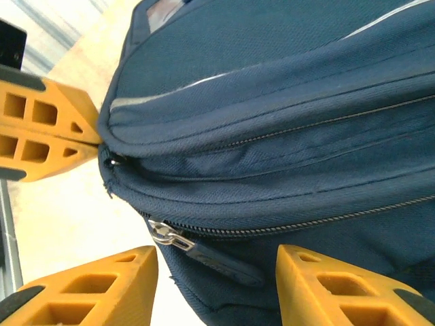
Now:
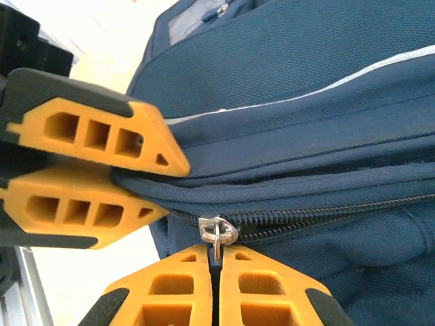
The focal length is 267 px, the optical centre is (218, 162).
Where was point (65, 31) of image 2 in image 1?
[57, 12]
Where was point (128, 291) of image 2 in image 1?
on the gripper
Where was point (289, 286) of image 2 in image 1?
on the gripper
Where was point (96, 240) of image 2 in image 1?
moved
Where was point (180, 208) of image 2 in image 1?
moved
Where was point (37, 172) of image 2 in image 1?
out of view
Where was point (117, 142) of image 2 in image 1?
moved
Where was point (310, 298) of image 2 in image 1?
on the gripper
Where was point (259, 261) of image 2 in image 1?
on the gripper
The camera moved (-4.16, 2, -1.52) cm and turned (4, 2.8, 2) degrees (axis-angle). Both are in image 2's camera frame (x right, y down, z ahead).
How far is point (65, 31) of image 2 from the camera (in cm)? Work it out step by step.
In image 1: (57, 12)
Lens distortion: small
Without the rotation = (57, 12) rotated by (-4, -2.8, -2) degrees = (40, 37)
Parallax in x = 40 - 65 = -25 px
Pixels from centre = 40 - 218 = -178 px
Depth = (focal length × move right - pixels from centre × move ahead) / parallax = (267 × (-4.16) - (-178) × (-1.52)) / (-25) = (-1110.72 - 270.56) / (-25) = -1381.28 / (-25) = 55.3 cm
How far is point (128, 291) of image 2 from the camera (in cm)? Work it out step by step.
In image 1: it moves with the camera, so can't triangulate
Depth ≈ 6.3 cm
